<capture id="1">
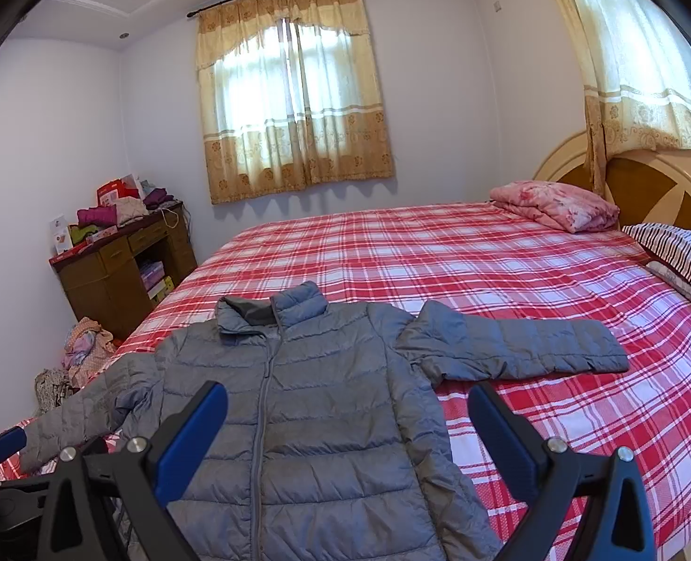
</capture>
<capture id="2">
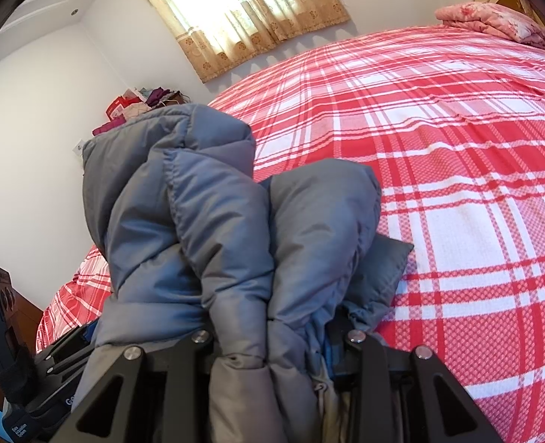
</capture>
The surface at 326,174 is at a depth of 105 mm.
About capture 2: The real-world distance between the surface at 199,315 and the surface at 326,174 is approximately 87 mm.
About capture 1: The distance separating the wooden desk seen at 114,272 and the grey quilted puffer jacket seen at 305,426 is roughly 1635 mm.
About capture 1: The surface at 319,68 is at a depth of 1664 mm.
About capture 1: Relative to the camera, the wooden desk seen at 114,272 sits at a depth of 1271 mm.
